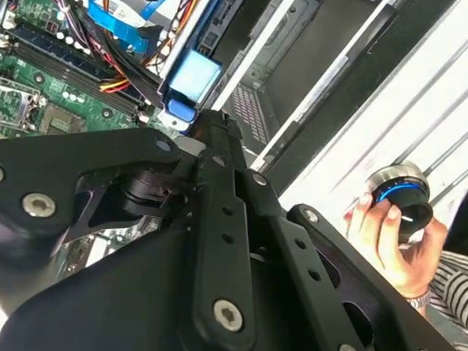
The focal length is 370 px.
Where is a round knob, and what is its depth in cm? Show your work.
Location: (403, 195)
Opposite edges: (384, 167), (424, 227)
Apparent span = √((424 − 384)² + (227 − 167)²) = 72 px
Actual span ≈ 7.6 cm
Distance = focal length × actual span / apparent span = 370 × 7.6 / 72 = 39.1 cm
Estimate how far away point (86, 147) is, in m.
0.092
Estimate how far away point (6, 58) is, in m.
0.362
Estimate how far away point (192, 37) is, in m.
0.217
